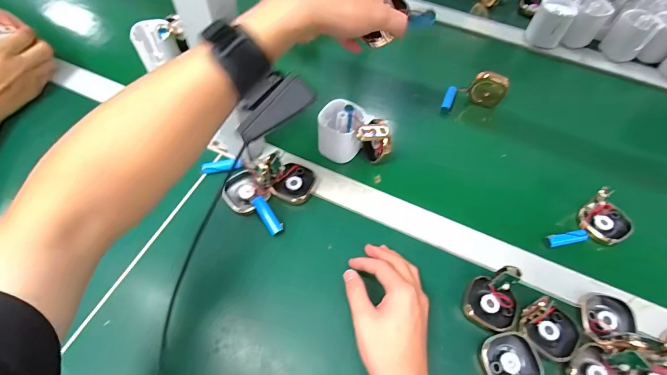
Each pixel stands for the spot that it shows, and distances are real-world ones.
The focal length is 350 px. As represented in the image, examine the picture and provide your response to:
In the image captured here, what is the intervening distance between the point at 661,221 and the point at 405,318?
536 mm

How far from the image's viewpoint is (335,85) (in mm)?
741

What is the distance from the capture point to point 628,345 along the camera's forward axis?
13.10 inches

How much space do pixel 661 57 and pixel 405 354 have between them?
0.701m

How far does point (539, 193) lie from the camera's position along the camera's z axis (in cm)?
77.3

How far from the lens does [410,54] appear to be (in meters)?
0.930

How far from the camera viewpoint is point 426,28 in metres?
0.886

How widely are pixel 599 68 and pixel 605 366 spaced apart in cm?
51.6

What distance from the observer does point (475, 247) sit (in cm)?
42.8

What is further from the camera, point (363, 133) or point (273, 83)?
point (363, 133)

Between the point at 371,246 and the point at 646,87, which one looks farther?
the point at 646,87

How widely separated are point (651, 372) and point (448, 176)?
626mm

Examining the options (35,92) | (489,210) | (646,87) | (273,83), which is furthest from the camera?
(489,210)

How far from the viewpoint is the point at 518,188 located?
81.3 centimetres

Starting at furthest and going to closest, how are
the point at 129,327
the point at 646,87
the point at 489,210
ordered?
the point at 489,210 → the point at 646,87 → the point at 129,327

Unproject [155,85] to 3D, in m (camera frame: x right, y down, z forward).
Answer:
(-0.119, -0.068, 0.232)

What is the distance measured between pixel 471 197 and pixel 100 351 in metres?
0.813

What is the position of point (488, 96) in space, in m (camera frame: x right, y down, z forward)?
(0.237, -0.139, 0.532)

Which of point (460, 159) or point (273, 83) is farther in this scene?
point (460, 159)

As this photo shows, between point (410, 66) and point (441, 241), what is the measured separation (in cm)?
65.2

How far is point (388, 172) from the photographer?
101.8cm

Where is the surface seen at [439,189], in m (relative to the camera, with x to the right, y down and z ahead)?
(0.290, 0.005, 0.949)

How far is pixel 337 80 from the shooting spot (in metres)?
0.739
